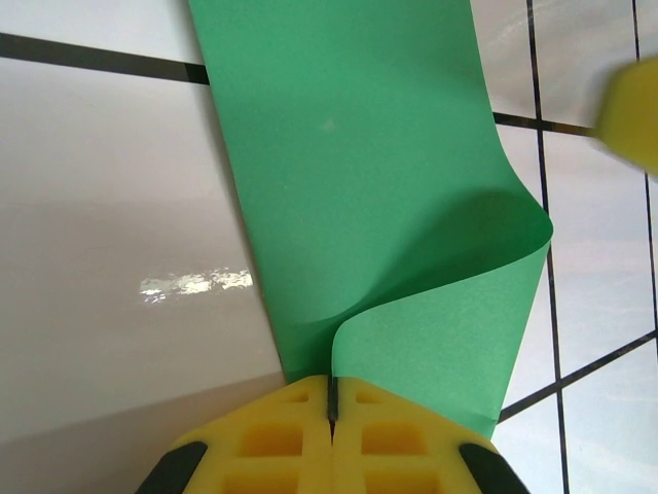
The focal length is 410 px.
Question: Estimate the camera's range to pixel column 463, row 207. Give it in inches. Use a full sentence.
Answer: From where the picture was taken, pixel column 463, row 207 is about 4.8 inches away.

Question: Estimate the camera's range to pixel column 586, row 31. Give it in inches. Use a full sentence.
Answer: From where the picture was taken, pixel column 586, row 31 is about 7.0 inches away.

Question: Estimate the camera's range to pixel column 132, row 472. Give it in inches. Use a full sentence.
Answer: From where the picture was taken, pixel column 132, row 472 is about 2.9 inches away.

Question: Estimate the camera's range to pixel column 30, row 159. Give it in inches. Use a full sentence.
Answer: From where the picture was taken, pixel column 30, row 159 is about 2.6 inches away.

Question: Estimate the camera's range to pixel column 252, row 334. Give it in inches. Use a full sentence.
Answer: From where the picture was taken, pixel column 252, row 334 is about 3.5 inches away.

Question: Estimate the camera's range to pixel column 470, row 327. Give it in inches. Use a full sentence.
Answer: From where the picture was taken, pixel column 470, row 327 is about 4.4 inches away.

